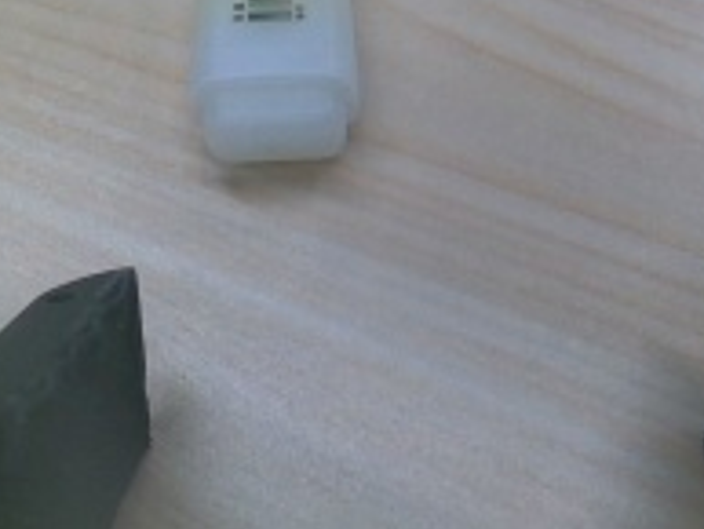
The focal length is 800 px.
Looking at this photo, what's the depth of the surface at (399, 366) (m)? Roughly 0.108 meters.
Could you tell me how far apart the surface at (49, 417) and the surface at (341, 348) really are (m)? Roughly 0.050 meters.
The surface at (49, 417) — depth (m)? Roughly 0.066 meters.
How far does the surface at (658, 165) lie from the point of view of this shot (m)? Roughly 0.124 meters.
